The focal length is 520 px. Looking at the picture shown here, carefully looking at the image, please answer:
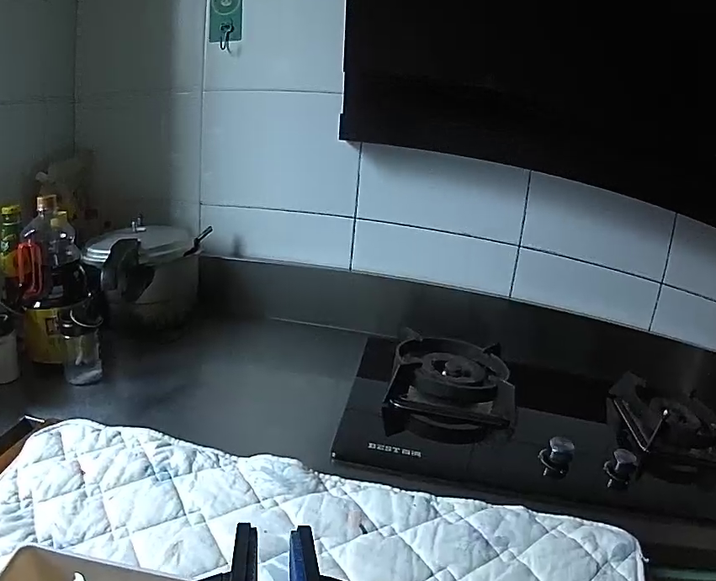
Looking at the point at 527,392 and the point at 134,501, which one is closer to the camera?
the point at 134,501

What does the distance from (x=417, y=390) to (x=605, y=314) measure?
0.490 metres

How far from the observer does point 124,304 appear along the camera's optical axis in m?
0.847

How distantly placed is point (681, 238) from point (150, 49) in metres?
1.142

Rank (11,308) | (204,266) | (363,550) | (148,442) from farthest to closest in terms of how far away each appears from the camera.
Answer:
(204,266)
(11,308)
(148,442)
(363,550)

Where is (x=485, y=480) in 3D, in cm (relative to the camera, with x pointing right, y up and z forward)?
(17.1, -23.3, 62.1)

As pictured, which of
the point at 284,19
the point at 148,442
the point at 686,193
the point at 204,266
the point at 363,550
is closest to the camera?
the point at 363,550

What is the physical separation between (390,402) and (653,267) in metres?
0.635

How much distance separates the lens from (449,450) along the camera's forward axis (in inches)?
26.64

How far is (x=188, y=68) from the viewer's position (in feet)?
3.176

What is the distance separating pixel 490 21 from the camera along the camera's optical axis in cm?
79.6

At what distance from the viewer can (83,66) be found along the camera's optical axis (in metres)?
0.983

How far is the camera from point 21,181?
0.872 metres

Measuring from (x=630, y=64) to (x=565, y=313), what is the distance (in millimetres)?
505

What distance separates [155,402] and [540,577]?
1.834ft

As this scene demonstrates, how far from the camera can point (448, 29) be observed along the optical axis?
0.813 m

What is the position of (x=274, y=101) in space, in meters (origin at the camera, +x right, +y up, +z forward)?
(-0.147, 0.380, 0.972)

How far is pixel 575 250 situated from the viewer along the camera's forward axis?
0.966m

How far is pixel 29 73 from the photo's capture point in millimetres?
845

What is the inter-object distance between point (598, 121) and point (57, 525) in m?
0.992

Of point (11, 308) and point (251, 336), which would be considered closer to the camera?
point (11, 308)

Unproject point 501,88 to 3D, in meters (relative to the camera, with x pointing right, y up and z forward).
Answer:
(0.257, 0.359, 0.837)

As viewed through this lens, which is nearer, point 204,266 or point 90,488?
point 90,488
